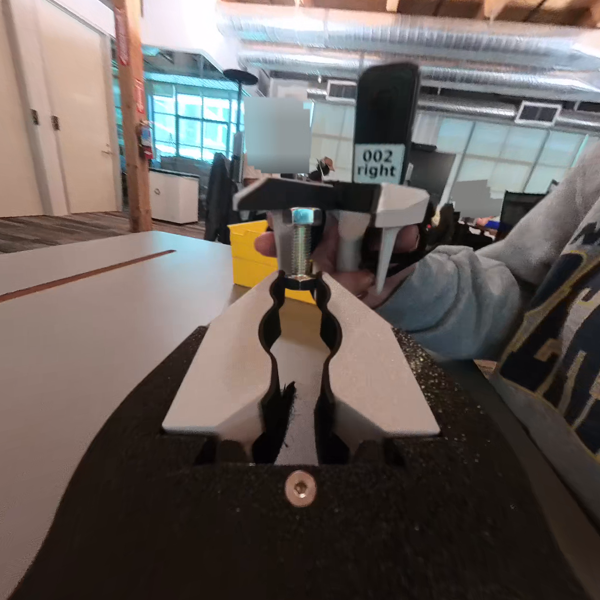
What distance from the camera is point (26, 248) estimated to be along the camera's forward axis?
2.348 meters

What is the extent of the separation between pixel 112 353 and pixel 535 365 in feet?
1.366

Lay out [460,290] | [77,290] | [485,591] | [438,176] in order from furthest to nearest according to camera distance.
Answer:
[438,176] > [77,290] > [460,290] > [485,591]

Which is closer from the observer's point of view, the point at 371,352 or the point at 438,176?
the point at 371,352

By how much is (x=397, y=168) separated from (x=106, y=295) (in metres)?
0.398

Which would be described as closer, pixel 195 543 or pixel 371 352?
pixel 195 543

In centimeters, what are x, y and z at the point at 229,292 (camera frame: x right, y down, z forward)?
(-11.9, -1.3, 45.6)

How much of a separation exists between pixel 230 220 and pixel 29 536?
6.639ft

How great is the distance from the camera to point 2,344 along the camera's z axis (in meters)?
0.254

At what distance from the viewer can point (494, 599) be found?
3.8cm

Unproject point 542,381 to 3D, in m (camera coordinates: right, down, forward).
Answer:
(0.225, 0.075, 0.252)

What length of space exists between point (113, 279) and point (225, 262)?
9.05 inches

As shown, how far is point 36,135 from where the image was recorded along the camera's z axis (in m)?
3.202

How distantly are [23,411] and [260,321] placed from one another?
8.71 inches

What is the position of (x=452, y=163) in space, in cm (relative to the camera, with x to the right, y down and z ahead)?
(273.9, -246.6, 489.1)

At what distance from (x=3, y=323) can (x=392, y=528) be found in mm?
406

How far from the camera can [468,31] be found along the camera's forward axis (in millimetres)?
3412

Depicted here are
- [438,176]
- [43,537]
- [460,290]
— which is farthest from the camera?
[438,176]

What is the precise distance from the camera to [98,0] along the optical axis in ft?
11.647

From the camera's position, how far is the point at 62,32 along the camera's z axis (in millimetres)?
3274

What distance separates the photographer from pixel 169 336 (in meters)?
0.310

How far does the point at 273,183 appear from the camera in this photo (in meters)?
0.127

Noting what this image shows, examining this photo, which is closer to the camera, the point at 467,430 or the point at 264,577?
the point at 264,577
